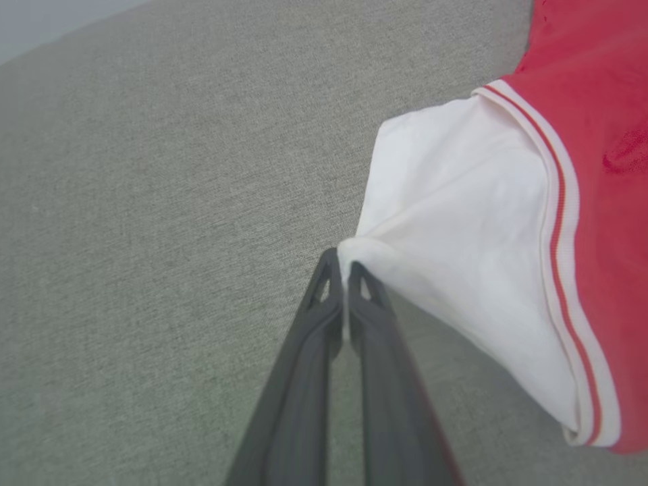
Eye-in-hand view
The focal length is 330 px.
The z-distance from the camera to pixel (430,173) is 5 inches.
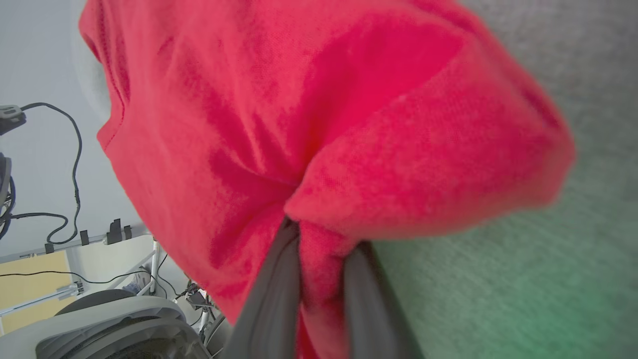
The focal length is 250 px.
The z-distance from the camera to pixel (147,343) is 11 inches.
